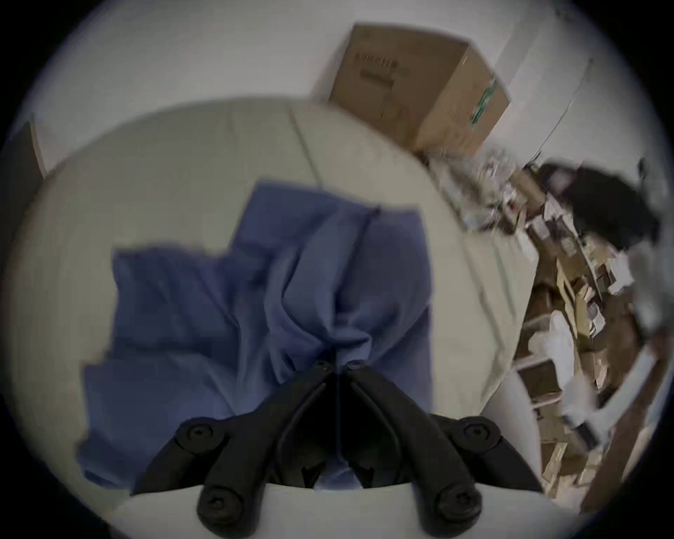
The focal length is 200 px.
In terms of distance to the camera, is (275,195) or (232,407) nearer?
(232,407)

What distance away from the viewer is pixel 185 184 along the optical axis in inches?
8.88

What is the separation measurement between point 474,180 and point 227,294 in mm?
664

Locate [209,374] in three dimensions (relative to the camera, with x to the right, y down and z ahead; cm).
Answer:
(-10.4, 8.5, 12.7)

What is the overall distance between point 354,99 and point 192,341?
38.22 inches

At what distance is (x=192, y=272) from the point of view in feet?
0.54

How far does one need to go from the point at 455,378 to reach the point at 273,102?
90.7 cm

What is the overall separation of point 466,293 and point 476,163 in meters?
0.48

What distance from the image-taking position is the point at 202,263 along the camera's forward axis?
0.564 ft

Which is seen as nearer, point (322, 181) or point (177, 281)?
point (177, 281)

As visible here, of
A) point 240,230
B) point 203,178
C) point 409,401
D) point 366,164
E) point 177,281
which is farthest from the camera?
point 366,164

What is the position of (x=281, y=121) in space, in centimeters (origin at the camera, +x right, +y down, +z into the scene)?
(-14.9, -40.1, 42.7)

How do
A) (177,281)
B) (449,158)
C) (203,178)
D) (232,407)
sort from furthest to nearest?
(449,158) > (203,178) > (177,281) > (232,407)

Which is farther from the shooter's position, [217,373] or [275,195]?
[275,195]

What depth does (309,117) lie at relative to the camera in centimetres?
49.9

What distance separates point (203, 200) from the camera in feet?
0.72

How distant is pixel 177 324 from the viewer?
13.9cm

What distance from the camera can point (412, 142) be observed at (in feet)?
1.83

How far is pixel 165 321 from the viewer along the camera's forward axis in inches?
5.31

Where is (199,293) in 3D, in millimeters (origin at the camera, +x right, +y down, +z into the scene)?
(-129, 21, 158)

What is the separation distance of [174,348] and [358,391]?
0.532 feet

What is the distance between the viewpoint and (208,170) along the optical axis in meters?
0.25
